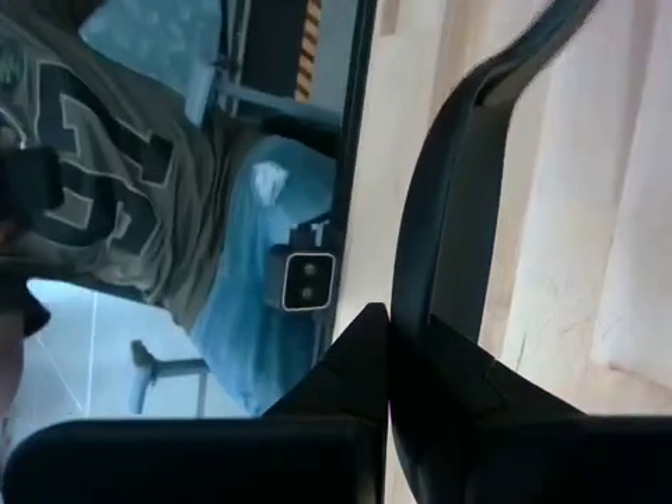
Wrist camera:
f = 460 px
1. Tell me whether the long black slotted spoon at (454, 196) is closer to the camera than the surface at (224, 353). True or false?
true
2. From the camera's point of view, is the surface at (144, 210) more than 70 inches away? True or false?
false
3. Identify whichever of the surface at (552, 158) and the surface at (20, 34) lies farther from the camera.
surface at (20, 34)
